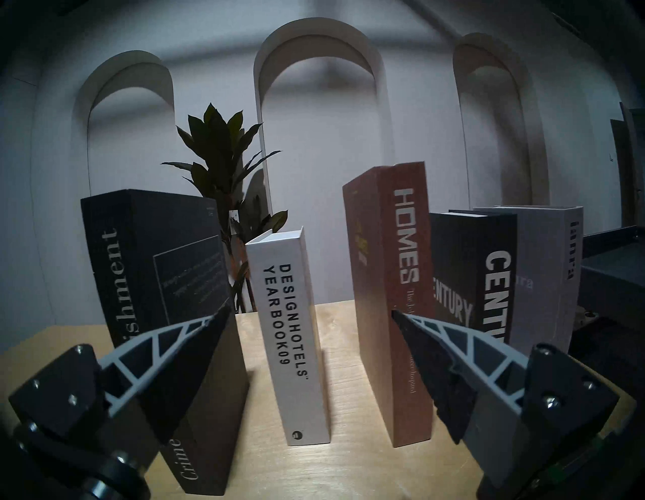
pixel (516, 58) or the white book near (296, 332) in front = The white book near (296, 332)
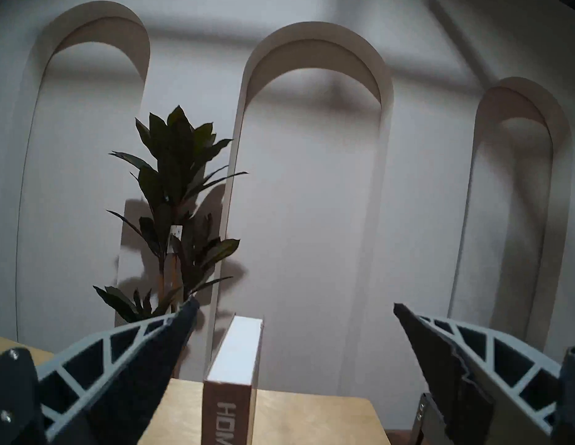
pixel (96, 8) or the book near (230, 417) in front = The book near (230, 417)
